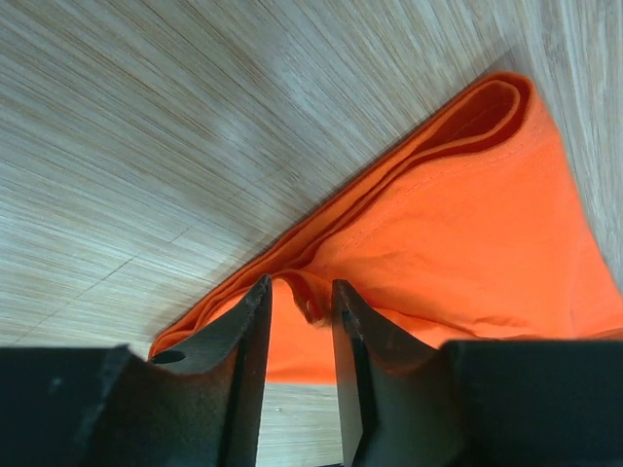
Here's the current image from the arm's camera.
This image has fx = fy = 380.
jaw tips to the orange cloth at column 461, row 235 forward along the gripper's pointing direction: 3.7 centimeters
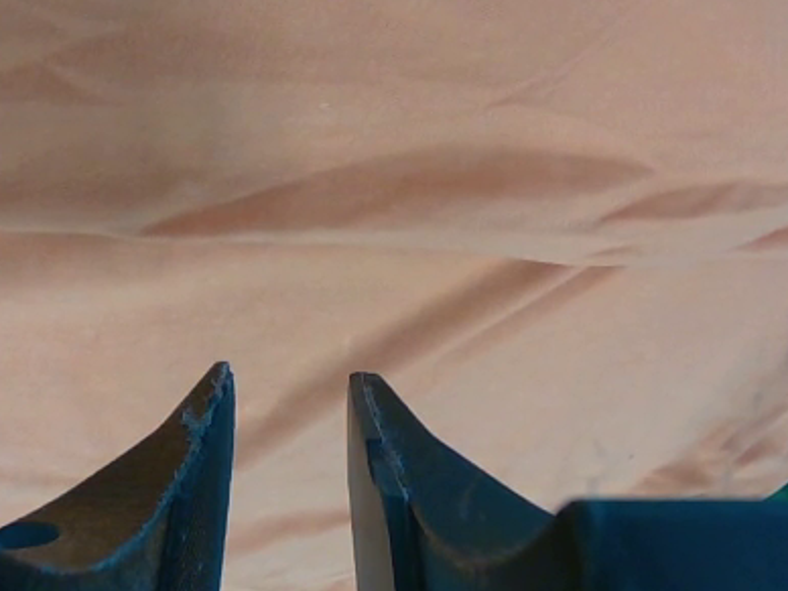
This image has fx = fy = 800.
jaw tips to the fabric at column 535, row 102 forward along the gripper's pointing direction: 6.8 centimeters
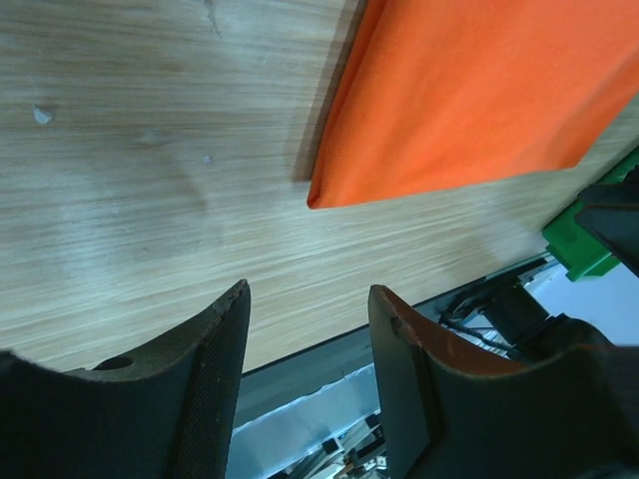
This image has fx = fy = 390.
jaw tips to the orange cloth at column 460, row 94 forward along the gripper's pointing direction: 5.2 centimeters
